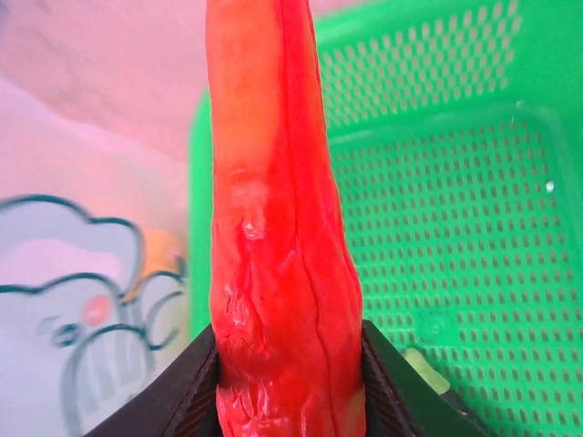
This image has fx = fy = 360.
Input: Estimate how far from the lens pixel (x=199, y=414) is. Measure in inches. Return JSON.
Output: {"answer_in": 2.6}
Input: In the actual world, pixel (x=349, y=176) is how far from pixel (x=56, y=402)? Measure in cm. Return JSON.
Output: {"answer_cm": 37.5}
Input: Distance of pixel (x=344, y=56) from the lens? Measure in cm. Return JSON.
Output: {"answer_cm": 22.1}
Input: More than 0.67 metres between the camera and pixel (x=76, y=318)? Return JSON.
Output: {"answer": false}
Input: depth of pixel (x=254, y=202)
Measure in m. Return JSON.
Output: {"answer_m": 0.080}
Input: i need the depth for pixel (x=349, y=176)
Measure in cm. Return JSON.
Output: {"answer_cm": 28.6}
